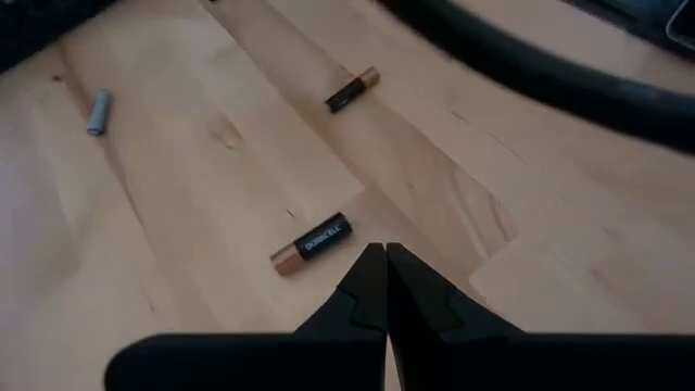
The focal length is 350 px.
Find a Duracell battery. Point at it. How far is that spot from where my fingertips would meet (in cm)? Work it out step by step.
Where the fingertips would meet: pixel (382, 260), depth ≈ 11.0 cm
Duracell battery: pixel (288, 260), depth ≈ 20.3 cm
Ahead = object depth - fingertip depth = 20.3 - 11.0 = 9.3 cm
Right of the fingertips ≈ -4.6 cm
Down from the fingertips ≈ 1.6 cm
Straight-line distance = √(ahead² + right² + down²) = √(9.3² + (-4.6)² + 1.6²) = 10.5 cm
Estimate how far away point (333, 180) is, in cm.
22.5
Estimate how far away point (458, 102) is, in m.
0.232
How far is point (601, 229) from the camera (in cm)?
18.2
